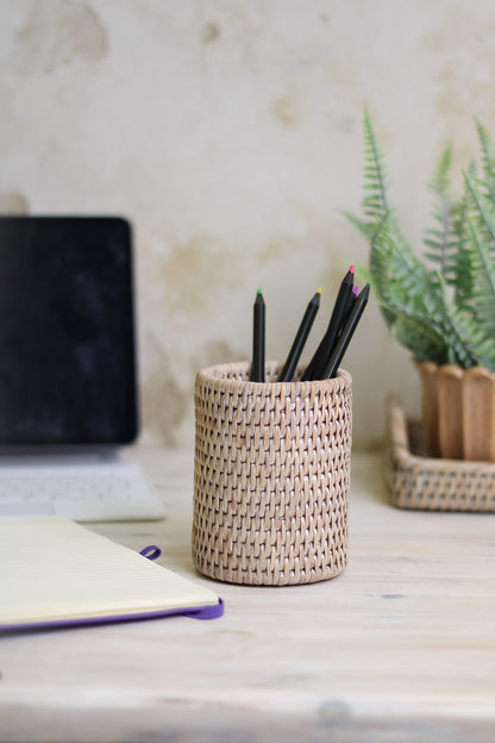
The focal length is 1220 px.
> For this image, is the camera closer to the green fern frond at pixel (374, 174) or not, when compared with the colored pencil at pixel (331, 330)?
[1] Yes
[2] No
[2] No
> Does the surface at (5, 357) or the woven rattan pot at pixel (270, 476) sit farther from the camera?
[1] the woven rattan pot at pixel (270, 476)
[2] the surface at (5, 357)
[2] the surface at (5, 357)
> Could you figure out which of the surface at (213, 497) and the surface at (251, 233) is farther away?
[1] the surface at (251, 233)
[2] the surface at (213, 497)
[1] the surface at (251, 233)
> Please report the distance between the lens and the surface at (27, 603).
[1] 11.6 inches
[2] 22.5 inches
[2] 22.5 inches
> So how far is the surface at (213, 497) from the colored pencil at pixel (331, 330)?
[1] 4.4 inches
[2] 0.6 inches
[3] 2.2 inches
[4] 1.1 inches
[1] 4.4 inches
